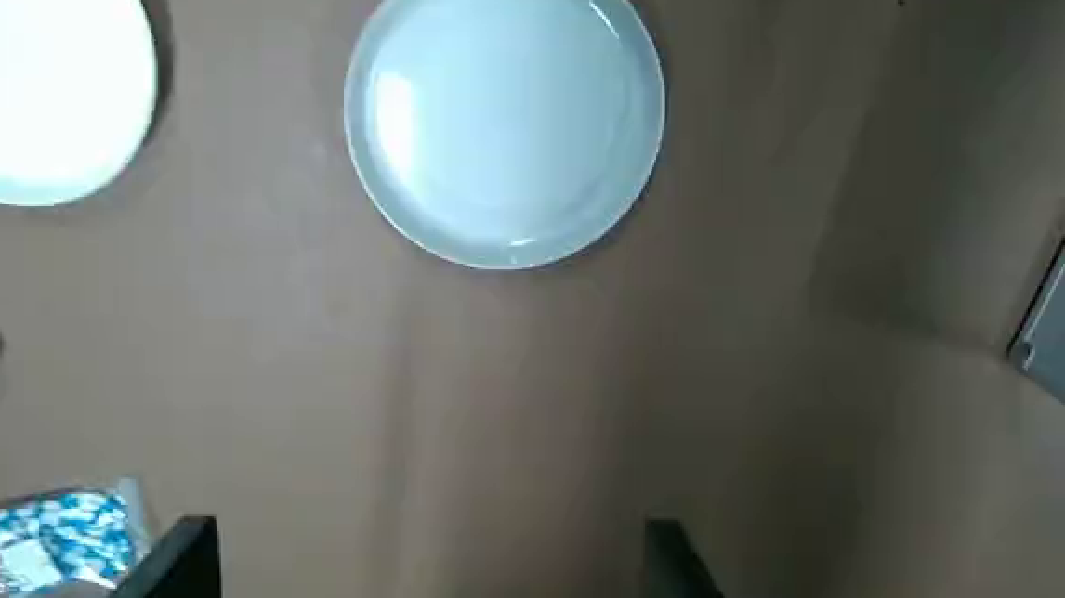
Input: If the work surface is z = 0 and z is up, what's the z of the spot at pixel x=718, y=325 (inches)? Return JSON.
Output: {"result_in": 0.0}
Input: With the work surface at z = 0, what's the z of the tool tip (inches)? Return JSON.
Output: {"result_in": 12.5}
